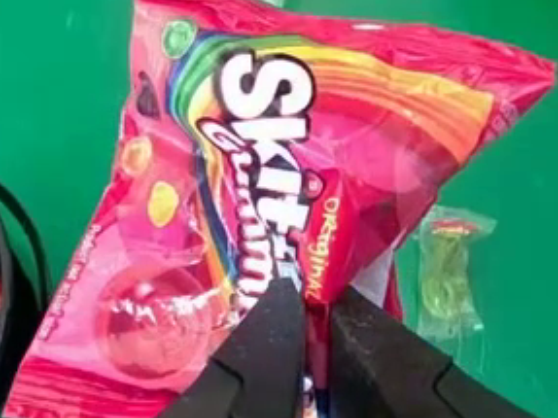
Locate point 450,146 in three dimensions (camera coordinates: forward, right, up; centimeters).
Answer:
(10.0, 2.7, 1.0)

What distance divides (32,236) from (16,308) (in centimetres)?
5.7

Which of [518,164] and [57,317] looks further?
[518,164]

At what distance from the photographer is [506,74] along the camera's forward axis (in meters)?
0.10

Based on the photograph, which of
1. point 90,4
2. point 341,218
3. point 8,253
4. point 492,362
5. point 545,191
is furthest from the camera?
point 90,4

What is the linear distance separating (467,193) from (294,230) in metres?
0.27

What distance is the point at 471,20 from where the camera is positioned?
394 mm

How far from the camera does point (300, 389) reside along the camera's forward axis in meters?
0.07

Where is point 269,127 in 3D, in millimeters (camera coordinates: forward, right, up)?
(101, -2, 13)

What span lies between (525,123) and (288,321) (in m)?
0.32

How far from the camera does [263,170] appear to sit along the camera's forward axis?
0.10 meters

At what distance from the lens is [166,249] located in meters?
0.11

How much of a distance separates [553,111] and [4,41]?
13.51 inches

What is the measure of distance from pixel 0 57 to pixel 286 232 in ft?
1.18

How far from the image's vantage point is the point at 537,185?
355mm

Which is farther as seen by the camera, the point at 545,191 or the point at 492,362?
the point at 545,191

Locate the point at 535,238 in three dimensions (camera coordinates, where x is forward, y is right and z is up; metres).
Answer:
(0.344, 0.138, -0.016)

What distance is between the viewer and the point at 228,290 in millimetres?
107

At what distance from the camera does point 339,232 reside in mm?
98

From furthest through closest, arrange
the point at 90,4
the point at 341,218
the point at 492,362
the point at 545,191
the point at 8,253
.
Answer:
1. the point at 90,4
2. the point at 545,191
3. the point at 492,362
4. the point at 8,253
5. the point at 341,218

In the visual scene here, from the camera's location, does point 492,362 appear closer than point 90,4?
Yes

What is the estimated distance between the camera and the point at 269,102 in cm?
10.2

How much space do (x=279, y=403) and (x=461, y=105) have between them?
59 millimetres
